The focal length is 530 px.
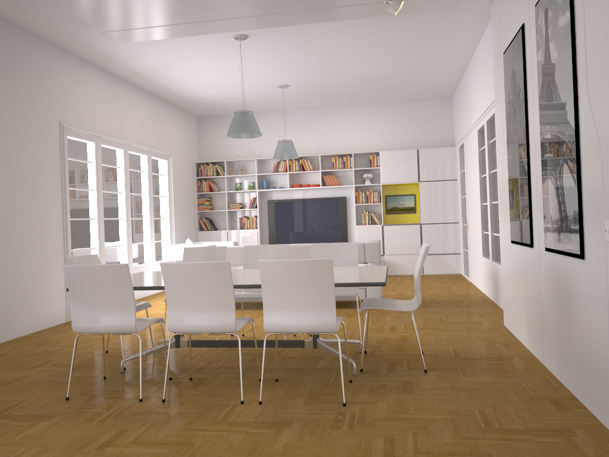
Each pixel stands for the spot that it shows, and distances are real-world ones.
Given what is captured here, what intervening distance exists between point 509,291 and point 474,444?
2.73m

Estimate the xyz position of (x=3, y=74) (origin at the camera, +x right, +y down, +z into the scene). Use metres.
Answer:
(-3.27, -1.55, 5.73)

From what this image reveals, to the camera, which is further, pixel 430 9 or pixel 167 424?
pixel 430 9

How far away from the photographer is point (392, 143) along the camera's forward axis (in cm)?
1081

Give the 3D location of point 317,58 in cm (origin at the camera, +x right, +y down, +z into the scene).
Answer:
(19, -230, 765)

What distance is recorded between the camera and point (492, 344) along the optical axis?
4667 millimetres

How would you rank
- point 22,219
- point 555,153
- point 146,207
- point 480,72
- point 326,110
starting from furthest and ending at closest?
point 326,110, point 146,207, point 480,72, point 22,219, point 555,153

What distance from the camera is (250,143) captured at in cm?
1132

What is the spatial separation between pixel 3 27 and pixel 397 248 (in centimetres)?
743

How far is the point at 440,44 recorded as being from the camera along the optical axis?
7224mm

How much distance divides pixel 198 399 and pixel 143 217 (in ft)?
19.2

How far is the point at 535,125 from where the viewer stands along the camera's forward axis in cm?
396

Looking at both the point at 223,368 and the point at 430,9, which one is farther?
the point at 430,9

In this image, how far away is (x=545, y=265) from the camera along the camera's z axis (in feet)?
12.6

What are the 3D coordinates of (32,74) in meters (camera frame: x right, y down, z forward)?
(-3.20, -1.68, 6.20)

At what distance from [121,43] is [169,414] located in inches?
180

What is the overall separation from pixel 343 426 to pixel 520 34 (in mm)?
3298

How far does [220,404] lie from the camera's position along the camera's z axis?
340cm

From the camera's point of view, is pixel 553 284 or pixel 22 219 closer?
pixel 553 284

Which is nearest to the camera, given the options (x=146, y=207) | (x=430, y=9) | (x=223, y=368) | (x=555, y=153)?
(x=555, y=153)

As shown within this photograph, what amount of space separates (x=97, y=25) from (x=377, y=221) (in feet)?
21.3

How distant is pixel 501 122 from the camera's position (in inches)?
204

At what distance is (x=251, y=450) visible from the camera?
2703 mm
